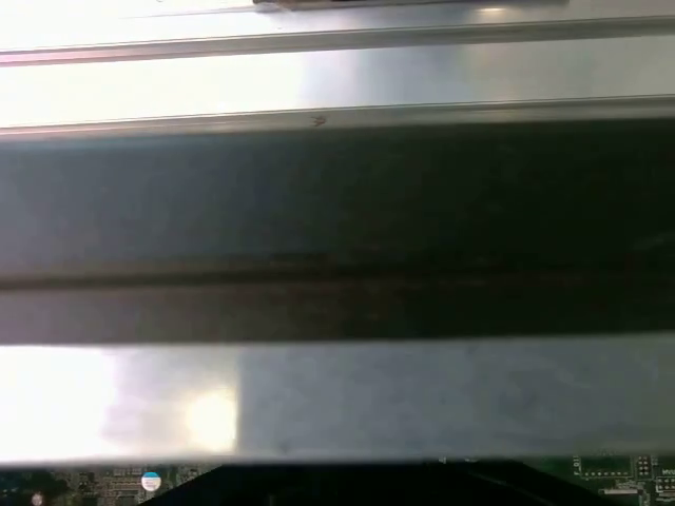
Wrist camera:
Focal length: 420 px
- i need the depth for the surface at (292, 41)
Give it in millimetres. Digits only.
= 211
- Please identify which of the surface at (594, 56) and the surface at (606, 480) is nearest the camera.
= surface at (606, 480)
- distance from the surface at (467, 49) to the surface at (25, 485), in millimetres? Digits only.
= 279
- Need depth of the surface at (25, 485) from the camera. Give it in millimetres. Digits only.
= 169
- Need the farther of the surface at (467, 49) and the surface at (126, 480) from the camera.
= surface at (467, 49)
